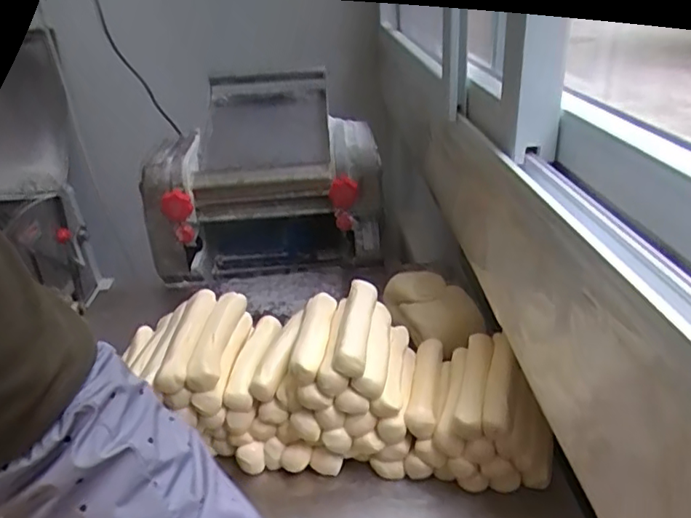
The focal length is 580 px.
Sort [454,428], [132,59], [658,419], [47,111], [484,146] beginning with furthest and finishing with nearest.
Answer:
[47,111]
[132,59]
[484,146]
[454,428]
[658,419]

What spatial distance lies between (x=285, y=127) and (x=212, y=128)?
13.9cm

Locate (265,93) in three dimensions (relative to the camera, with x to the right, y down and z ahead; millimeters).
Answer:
(-151, -310, 1089)

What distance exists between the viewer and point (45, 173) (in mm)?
1311

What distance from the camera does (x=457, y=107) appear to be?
2.246ft

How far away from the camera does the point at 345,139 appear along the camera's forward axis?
91.1 cm

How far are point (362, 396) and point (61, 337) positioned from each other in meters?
0.291

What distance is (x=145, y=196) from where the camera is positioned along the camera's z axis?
878 millimetres

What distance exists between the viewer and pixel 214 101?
106.3cm

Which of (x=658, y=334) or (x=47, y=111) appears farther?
(x=47, y=111)

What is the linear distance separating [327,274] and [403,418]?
17.21 inches

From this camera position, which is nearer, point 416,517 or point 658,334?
point 658,334

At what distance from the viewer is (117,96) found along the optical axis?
121.6 cm

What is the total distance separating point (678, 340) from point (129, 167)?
120.5 cm

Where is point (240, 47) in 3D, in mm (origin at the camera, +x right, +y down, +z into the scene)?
(-186, -375, 1030)

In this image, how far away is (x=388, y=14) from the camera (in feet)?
3.818

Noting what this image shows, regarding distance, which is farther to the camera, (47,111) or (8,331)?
(47,111)

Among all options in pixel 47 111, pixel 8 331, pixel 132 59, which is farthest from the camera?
pixel 47 111

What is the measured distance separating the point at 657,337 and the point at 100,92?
1217 mm

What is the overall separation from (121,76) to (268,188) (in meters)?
0.527

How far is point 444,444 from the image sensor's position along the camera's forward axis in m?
0.539

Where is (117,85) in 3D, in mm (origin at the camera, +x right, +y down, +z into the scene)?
(-471, -359, 1200)

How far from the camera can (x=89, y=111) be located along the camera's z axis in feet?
4.196
